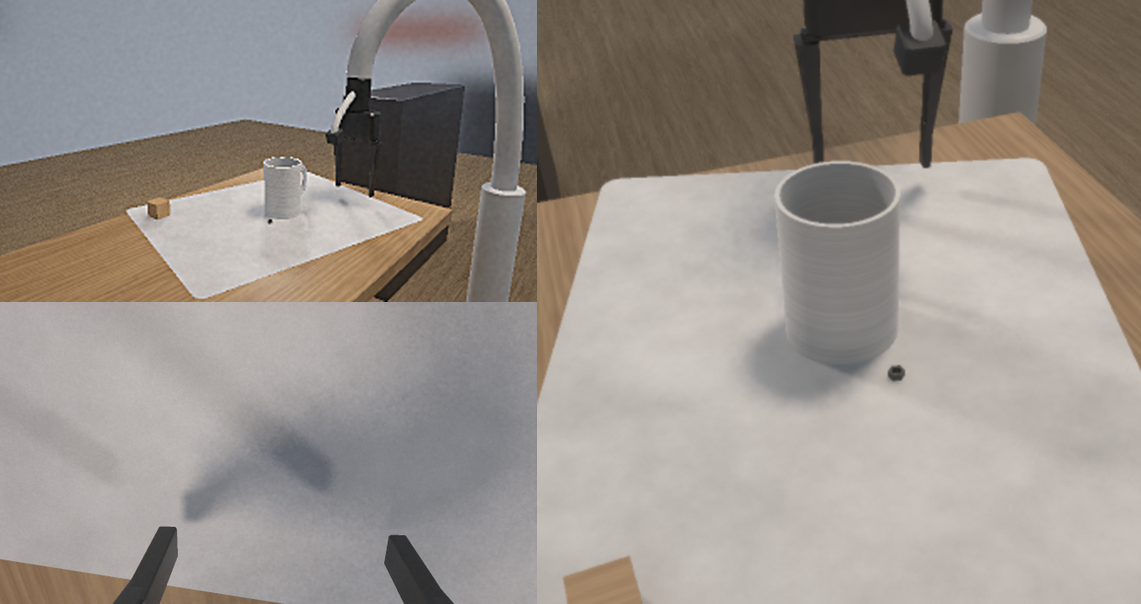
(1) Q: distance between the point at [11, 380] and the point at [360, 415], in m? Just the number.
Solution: 0.140
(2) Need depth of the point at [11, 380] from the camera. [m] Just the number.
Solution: 0.149
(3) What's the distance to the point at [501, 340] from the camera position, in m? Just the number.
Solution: 0.145
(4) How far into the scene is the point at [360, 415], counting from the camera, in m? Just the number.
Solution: 0.155
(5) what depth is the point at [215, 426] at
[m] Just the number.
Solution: 0.156
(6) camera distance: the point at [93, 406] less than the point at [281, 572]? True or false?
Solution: True.
